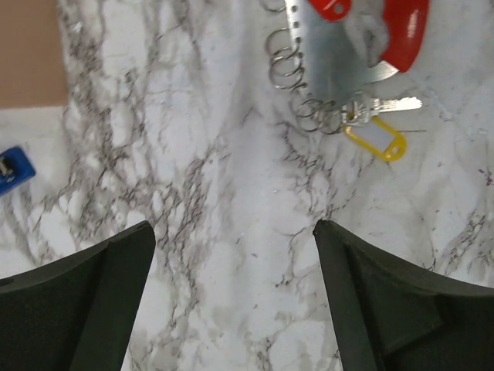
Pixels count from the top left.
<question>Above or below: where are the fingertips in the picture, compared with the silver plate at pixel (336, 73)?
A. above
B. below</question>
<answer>B</answer>
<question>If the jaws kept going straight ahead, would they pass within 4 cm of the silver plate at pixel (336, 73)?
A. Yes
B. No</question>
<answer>B</answer>
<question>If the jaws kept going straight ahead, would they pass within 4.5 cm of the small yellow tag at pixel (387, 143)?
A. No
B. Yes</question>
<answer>A</answer>
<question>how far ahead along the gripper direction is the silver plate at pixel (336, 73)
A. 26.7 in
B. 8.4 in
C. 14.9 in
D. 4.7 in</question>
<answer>D</answer>
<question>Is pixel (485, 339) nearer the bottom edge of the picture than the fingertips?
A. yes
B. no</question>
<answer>A</answer>
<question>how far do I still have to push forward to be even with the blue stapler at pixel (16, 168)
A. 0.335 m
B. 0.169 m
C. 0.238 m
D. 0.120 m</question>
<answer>D</answer>
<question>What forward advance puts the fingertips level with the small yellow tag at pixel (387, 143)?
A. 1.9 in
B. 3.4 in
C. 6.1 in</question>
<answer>B</answer>
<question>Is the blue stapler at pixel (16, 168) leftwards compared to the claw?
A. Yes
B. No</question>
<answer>A</answer>
